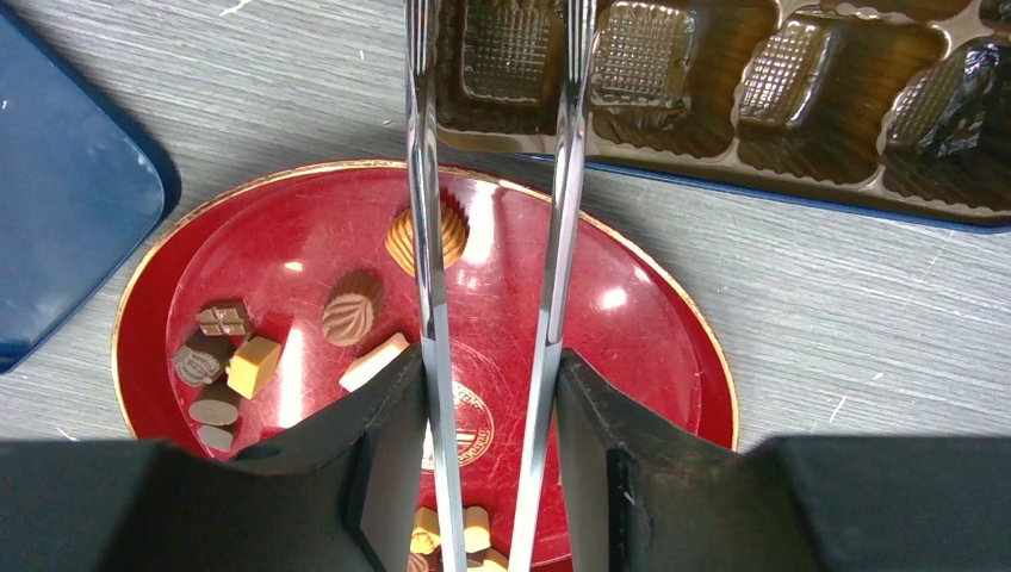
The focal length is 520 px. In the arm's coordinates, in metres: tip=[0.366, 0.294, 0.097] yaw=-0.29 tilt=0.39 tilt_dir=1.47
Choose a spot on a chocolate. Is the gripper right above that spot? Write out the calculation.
Chocolate: pixel (352, 309)
Where the gripper would land: (506, 246)
Offset right in the image ≈ -0.066 m
Offset up in the image ≈ -0.026 m
Image right, in the arm's axes = (cos(yaw), sin(yaw)) = (cos(-0.29), sin(-0.29)) = (0.958, -0.286)
Image up, in the arm's axes = (-sin(yaw), cos(yaw)) = (0.286, 0.958)
Move = offset right × image right + offset up × image up = -0.066 × (0.958, -0.286) + (-0.026) × (0.286, 0.958) = (-0.071, -0.006) m
Target = tip + move = (0.366, 0.294) + (-0.071, -0.006) = (0.295, 0.288) m
Distance to move = √((-0.071)² + (-0.006)²) = 0.071 m
Lined up (within 0.02 m)? 0.071 ≥ 0.02, so no
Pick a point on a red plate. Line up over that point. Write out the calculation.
Red plate: pixel (261, 249)
Where the gripper would land: (506, 246)
Offset right in the image ≈ -0.109 m
Offset up in the image ≈ -0.005 m
Image right, in the arm's axes = (cos(yaw), sin(yaw)) = (cos(-0.29), sin(-0.29)) = (0.958, -0.286)
Image up, in the arm's axes = (-sin(yaw), cos(yaw)) = (0.286, 0.958)
Move = offset right × image right + offset up × image up = -0.109 × (0.958, -0.286) + (-0.005) × (0.286, 0.958) = (-0.106, 0.026) m
Target = tip + move = (0.366, 0.294) + (-0.106, 0.026) = (0.260, 0.320) m
Distance to move = √((-0.106)² + 0.026²) = 0.109 m
Lined up before the move (within 0.02 m)? 0.109 ≥ 0.02, so no
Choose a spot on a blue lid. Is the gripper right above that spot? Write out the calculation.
Blue lid: pixel (90, 178)
Where the gripper would land: (506, 246)
Offset right in the image ≈ -0.177 m
Offset up in the image ≈ 0.027 m
Image right, in the arm's axes = (cos(yaw), sin(yaw)) = (cos(-0.29), sin(-0.29)) = (0.958, -0.286)
Image up, in the arm's axes = (-sin(yaw), cos(yaw)) = (0.286, 0.958)
Move = offset right × image right + offset up × image up = -0.177 × (0.958, -0.286) + 0.027 × (0.286, 0.958) = (-0.162, 0.076) m
Target = tip + move = (0.366, 0.294) + (-0.162, 0.076) = (0.204, 0.370) m
Distance to move = √((-0.162)² + 0.076²) = 0.179 m
Lined up (within 0.02 m)? 0.179 ≥ 0.02, so no
